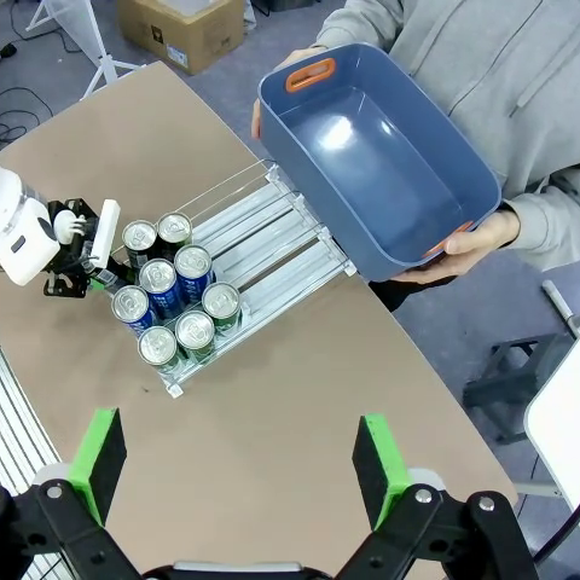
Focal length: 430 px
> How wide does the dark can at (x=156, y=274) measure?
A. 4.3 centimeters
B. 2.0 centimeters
A.
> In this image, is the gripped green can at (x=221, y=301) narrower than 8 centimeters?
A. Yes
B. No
A.
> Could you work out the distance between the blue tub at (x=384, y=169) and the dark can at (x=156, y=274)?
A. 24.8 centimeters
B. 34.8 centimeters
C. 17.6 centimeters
B.
